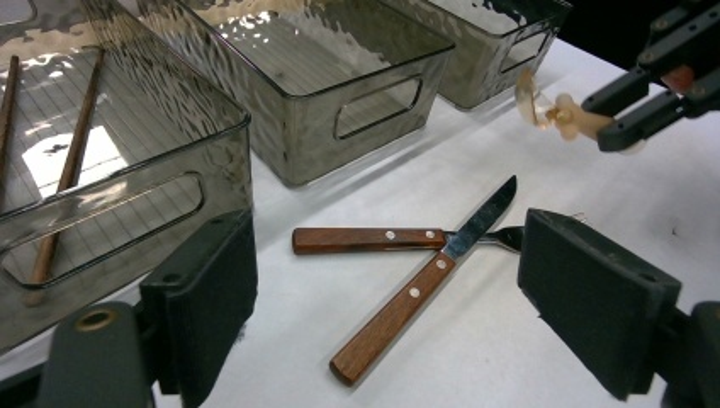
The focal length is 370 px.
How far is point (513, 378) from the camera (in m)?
0.198
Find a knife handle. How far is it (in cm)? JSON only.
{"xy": [365, 345], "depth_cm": 19.0}
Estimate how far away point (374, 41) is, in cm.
34.0
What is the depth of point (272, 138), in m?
0.245
